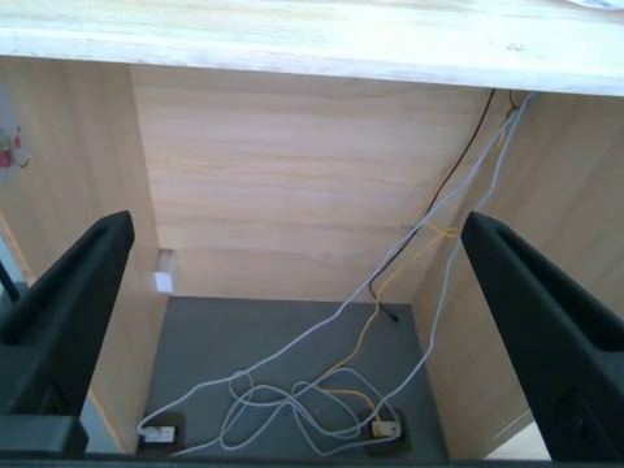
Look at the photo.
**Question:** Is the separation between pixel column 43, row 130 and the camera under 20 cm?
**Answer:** No.

